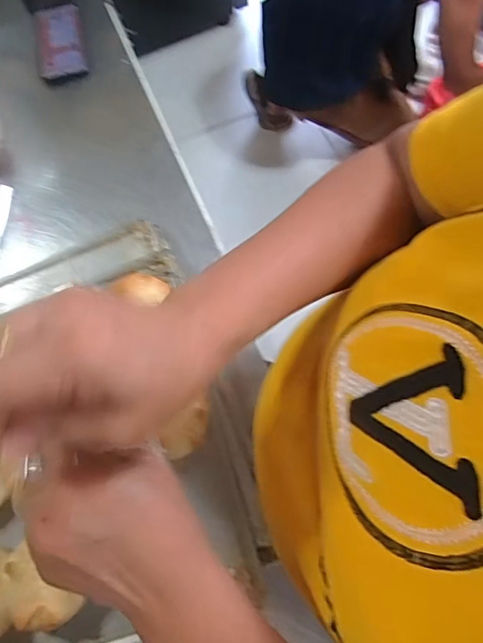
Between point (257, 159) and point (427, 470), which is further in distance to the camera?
point (257, 159)

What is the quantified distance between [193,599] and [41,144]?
1.930ft

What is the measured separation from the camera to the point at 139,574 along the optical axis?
237 millimetres

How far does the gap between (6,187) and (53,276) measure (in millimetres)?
165

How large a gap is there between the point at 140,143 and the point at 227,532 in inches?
19.00

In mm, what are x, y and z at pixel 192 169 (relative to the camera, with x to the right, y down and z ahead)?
(-155, -489, 1360)

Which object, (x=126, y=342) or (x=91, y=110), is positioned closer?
(x=126, y=342)

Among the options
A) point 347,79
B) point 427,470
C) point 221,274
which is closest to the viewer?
point 427,470

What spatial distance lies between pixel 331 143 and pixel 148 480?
133.9cm

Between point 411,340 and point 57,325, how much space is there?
0.16 m

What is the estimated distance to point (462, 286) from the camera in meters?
0.21

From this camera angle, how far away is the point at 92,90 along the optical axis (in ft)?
2.04

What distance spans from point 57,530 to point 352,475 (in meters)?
0.14

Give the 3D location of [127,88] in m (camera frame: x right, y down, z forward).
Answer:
(-0.175, -0.360, 0.625)

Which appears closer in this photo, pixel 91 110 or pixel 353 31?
pixel 91 110

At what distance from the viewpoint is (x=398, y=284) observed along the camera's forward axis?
0.789 ft

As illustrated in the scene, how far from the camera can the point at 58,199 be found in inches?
22.86

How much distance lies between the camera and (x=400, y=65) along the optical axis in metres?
1.18

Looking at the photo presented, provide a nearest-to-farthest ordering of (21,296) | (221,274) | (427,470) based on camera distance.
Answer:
(427,470) < (221,274) < (21,296)

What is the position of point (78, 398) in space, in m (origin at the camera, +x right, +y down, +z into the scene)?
(-0.067, 0.029, 0.186)

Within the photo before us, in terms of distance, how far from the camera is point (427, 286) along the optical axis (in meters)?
0.23

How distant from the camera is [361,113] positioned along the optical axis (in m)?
1.23

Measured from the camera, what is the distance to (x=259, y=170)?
1.38 m
